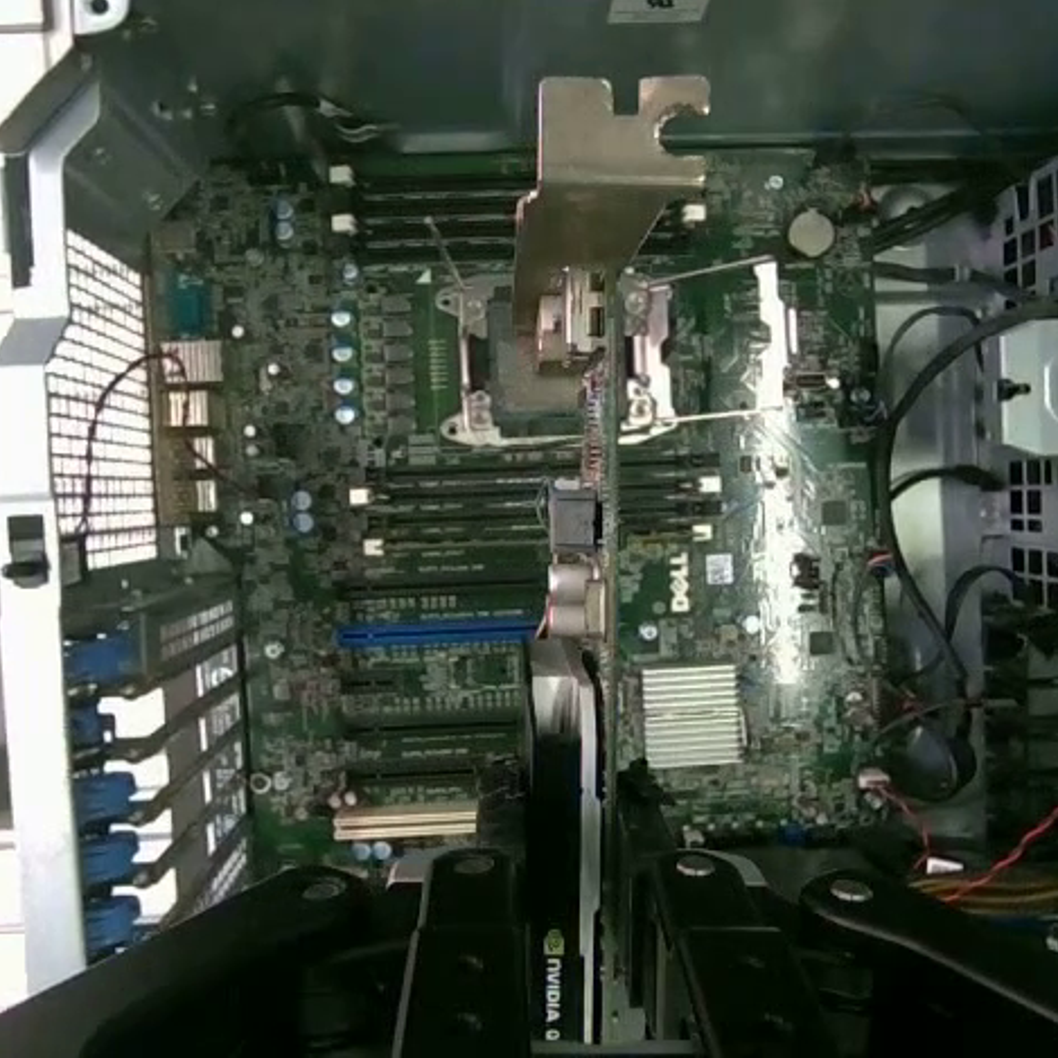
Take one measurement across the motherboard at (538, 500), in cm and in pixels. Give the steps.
Actual size ≈ 29.5 cm
Opposite edges: (194, 526), (867, 476)
Size in the image = √((867 - 194)² + (526 - 476)²) = 675 px
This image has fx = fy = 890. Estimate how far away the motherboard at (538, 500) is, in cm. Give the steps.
Distance = focal length × actual size / size in the image = 890 × 29.5 / 675 = 38.9 cm
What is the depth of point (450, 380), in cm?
38.7
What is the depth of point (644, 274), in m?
0.384
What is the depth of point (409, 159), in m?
0.381
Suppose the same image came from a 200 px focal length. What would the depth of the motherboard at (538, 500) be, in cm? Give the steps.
Distance = focal length × actual size / size in the image = 200 × 29.5 / 675 = 8.7 cm
